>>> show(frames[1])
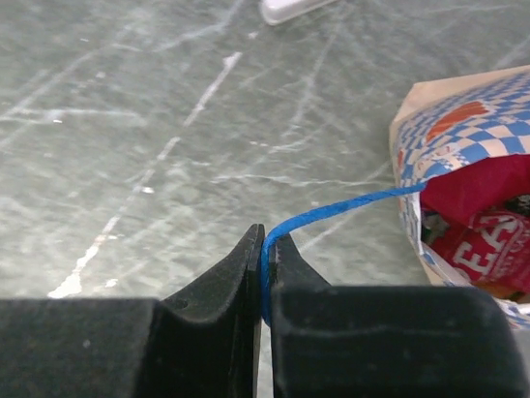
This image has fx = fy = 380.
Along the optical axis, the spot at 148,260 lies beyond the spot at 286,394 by 375 millimetres.
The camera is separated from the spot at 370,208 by 420 millimetres.
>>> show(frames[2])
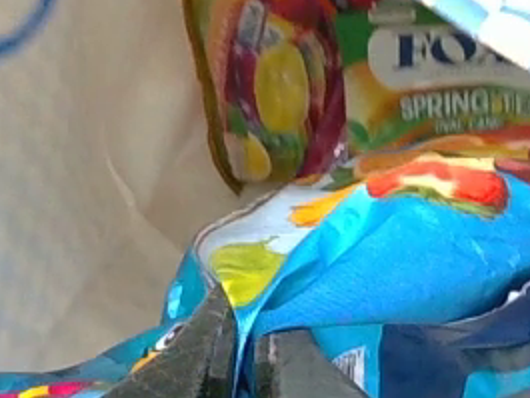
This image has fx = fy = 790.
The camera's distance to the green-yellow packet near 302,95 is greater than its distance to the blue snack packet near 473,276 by 288 millimetres.
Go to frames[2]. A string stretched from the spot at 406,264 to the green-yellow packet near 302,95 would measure 301 millimetres.
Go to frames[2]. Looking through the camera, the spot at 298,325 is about 123 millimetres away.
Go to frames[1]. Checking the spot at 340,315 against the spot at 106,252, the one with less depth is the spot at 340,315.
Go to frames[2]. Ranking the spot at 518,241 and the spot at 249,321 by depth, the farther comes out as the spot at 518,241.
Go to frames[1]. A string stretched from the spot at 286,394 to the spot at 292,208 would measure 386 millimetres.
